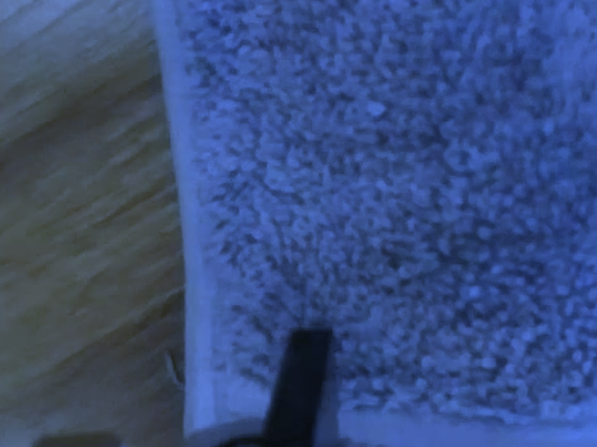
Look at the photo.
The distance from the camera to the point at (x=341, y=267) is 17.6 cm.
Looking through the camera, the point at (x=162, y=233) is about 20.4 cm away.
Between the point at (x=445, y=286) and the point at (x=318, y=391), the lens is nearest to the point at (x=318, y=391).
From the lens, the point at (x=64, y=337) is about 21.3 cm away.
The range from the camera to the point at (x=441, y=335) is 17.5 cm.
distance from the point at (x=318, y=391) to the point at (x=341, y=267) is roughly 4.3 cm
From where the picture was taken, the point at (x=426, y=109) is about 16.4 cm away.
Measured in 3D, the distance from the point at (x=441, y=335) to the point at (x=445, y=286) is 1.0 cm.
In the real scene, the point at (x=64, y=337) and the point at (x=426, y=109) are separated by 9.8 cm, point to point.
